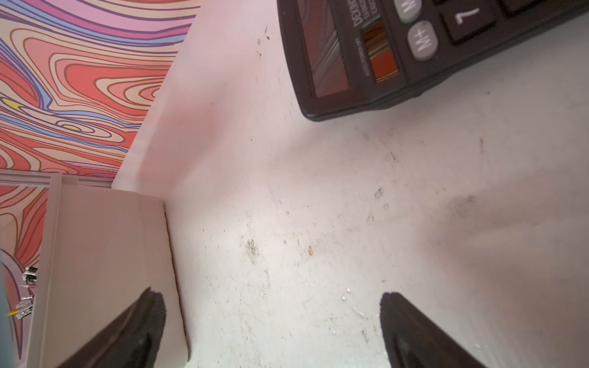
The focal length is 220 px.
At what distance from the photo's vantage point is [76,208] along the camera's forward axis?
10.12 inches

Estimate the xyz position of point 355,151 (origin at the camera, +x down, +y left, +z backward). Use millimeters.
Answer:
(-20, -40, -154)

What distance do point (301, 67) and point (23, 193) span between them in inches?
37.81

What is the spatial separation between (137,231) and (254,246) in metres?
0.205

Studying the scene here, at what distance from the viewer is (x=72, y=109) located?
0.484 m

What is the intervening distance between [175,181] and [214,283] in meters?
0.180

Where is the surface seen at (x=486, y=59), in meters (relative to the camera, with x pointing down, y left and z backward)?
(-0.056, -0.092, -0.115)

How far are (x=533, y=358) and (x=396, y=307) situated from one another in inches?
2.41

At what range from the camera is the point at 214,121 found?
281 mm

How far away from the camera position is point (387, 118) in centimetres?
14.2

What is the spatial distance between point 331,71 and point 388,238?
3.84 inches

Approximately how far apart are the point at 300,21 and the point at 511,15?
0.350 feet

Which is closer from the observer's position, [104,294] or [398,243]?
[398,243]

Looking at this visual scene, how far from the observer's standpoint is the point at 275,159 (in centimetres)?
20.4

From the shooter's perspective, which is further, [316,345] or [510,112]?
[316,345]

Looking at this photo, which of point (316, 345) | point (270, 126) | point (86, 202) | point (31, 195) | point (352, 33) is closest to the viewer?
point (352, 33)

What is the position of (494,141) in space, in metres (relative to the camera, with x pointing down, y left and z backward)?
(-0.018, -0.090, -0.110)

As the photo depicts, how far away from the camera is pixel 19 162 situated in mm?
577

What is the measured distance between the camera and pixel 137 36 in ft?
1.289

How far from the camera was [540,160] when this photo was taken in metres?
0.100

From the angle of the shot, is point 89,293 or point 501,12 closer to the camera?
point 501,12

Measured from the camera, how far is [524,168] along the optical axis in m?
0.103

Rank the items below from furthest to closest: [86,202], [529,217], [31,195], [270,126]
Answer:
[31,195] → [86,202] → [270,126] → [529,217]
